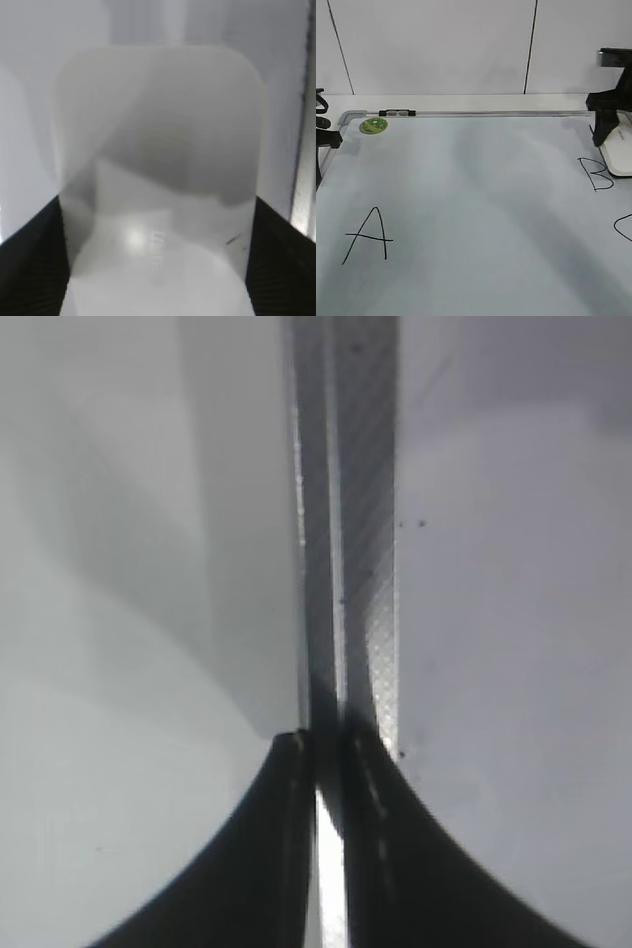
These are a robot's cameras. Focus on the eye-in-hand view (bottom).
If I wanted my jaws lined up with the metal frame strip seen at <350, 515>, how far would I slide sideways?

0.3 cm to the right

In gripper-forward terms, how far away is the metal frame strip seen at <350, 515> from the tips?

Roughly 1.0 cm

In the end effector frame, what up/down move lines me up with the metal frame strip seen at <350, 515>?

5.1 cm up

